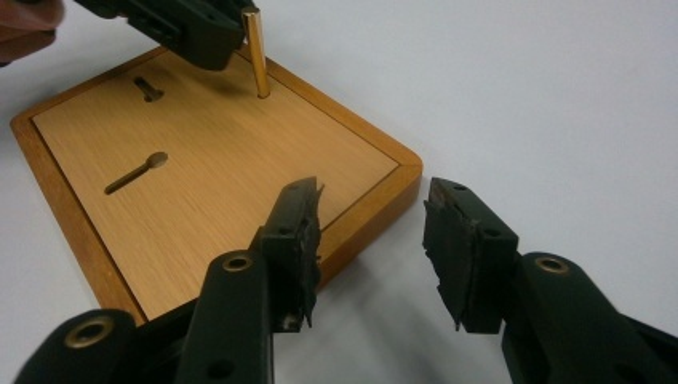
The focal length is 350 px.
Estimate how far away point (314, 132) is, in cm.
15.4
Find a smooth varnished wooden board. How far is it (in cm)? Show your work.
Location: (243, 143)
Endpoints: (72, 246), (351, 112)
Apparent size = √((351 - 72)² + (246 - 112)²) = 310 px
Actual size ≈ 12.3 cm
Depth = focal length × actual size / apparent size = 350 × 12.3 / 310 = 13.9 cm
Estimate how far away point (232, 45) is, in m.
0.142
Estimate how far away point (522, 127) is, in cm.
17.5
